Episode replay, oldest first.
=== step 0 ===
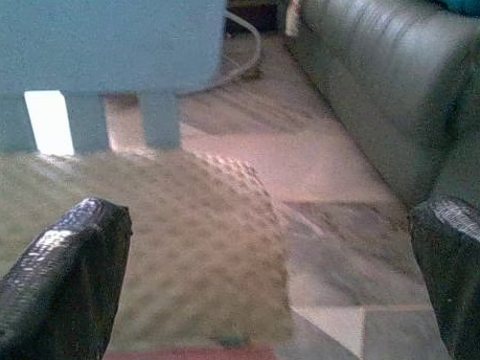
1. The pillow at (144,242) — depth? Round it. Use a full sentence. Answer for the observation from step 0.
From where the picture was taken, the pillow at (144,242) is about 37 cm away.
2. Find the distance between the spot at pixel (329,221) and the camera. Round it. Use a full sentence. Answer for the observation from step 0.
The camera depth at the spot at pixel (329,221) is 99 cm.
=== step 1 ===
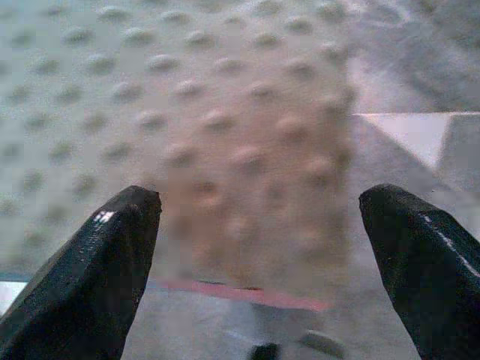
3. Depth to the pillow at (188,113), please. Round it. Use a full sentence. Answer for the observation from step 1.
The camera is separated from the pillow at (188,113) by 12 cm.
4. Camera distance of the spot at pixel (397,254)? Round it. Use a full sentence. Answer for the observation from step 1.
The spot at pixel (397,254) sits 8 cm from the camera.
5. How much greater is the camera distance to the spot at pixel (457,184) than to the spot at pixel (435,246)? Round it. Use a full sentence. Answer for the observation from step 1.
The depth gap between the spot at pixel (435,246) and the farther spot at pixel (457,184) is 41 cm.
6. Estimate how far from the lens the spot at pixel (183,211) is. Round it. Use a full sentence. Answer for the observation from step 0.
The camera depth at the spot at pixel (183,211) is 41 cm.
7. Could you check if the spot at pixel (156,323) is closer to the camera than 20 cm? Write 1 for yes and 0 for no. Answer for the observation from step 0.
0
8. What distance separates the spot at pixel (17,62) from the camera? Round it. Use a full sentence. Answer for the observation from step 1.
The picture puts the spot at pixel (17,62) at a depth of 13 cm.
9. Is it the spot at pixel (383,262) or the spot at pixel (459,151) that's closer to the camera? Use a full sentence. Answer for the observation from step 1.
When the spot at pixel (383,262) and the spot at pixel (459,151) are compared by distance to the camera, the closer is the spot at pixel (383,262).
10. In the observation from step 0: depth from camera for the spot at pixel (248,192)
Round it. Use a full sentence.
The distance between the lens and the spot at pixel (248,192) is 46 cm.
